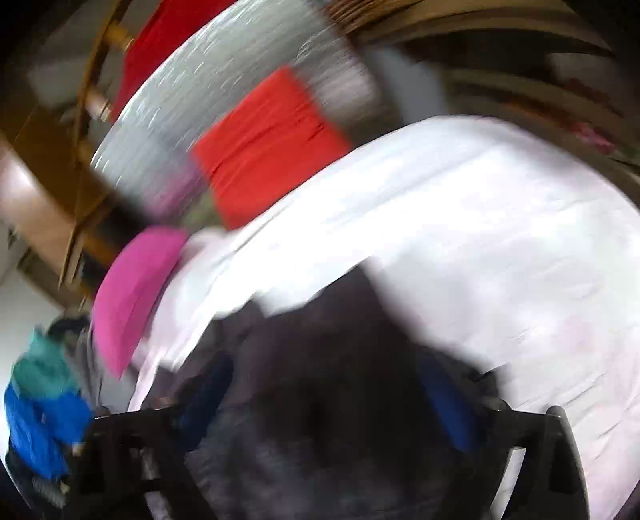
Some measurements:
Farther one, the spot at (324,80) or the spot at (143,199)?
The spot at (143,199), by depth.
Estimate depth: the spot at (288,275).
Its depth is about 36.1 cm.
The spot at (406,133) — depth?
Approximately 43.6 cm.
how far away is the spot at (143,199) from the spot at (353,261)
About 91.5 cm apart.
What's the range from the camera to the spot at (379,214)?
Looks like 32.2 cm.
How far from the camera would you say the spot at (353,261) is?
The camera is 30.0 cm from the spot at (353,261).
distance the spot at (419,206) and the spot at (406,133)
Close to 27.2 cm.
